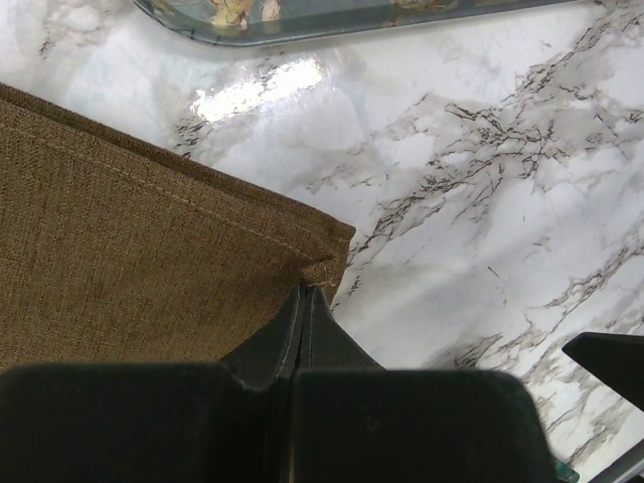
Tell me the distance between the camera and pixel column 260, row 310. (Unit: m) About 0.186 m.
Say the depth of pixel column 411, row 340. (Unit: m) About 0.236 m.
Does the gap between the lens and pixel column 436, row 26 exceed 0.09 m? Return a boolean. True
I want to know how far pixel column 243, row 23 is from pixel column 411, row 340. (Unit: m) About 0.187 m.
Pixel column 560, row 284 — depth? (Unit: m) About 0.272 m.
Who is nearer to the camera, pixel column 173, row 294 or pixel column 584, row 374? Pixel column 173, row 294.
How far away from the viewer does pixel column 243, row 23 sit? (Unit: m) About 0.158 m.
